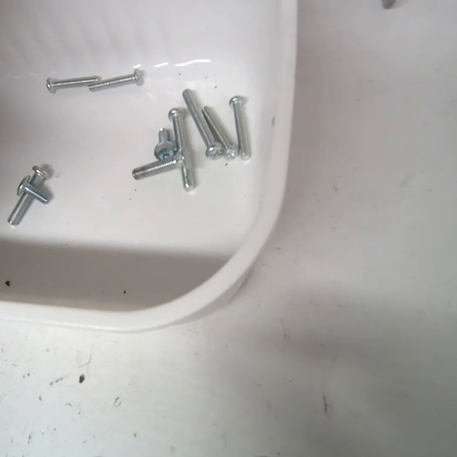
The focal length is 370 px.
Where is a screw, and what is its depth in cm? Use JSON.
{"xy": [237, 101], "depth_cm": 19.1}
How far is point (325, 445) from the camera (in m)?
0.146
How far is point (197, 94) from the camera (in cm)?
20.1
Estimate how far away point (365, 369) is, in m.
0.150
